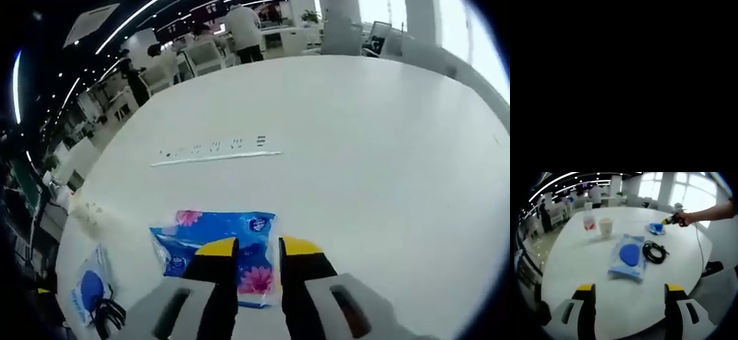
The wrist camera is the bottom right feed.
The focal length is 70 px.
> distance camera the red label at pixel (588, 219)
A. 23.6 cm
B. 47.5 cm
A
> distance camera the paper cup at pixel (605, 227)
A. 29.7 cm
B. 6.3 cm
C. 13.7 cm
A
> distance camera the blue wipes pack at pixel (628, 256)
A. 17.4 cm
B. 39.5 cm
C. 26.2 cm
C
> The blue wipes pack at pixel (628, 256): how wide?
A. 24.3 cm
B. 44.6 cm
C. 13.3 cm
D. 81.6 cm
C
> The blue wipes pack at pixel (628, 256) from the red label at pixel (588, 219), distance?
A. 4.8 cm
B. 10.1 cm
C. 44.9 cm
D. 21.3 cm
D
